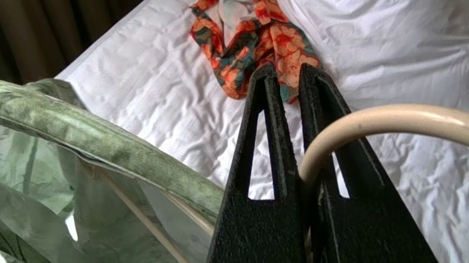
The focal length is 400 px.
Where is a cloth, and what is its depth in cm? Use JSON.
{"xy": [237, 12], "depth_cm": 103.6}
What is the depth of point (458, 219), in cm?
79.2
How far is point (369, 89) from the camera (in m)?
0.904
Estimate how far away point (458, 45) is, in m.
0.839
